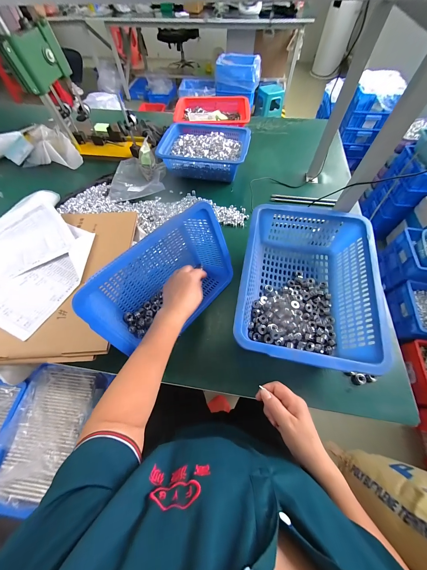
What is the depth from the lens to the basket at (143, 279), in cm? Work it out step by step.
Edges: (85, 323), (220, 225)
Physical span parallel to the image plane ≈ 37.5 cm
Apparent span = √((220 - 85)² + (323 - 225)²) = 167 px
Focal length ≈ 200 px
Depth = focal length × physical span / apparent span = 200 × 37.5 / 167 = 44.9 cm
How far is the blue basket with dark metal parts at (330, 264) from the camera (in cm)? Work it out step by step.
Edges: (312, 206), (312, 366)
Physical span parallel to the image plane ≈ 37.0 cm
Apparent span = 366 - 206 = 160 px
Depth = focal length × physical span / apparent span = 200 × 37.0 / 160 = 46.2 cm
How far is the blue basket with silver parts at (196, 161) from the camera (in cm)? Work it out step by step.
Edges: (157, 145), (245, 156)
Physical span parallel to the image plane ≈ 34.3 cm
Apparent span = √((245 - 157)² + (156 - 145)²) = 89 px
Depth = focal length × physical span / apparent span = 200 × 34.3 / 89 = 77.1 cm
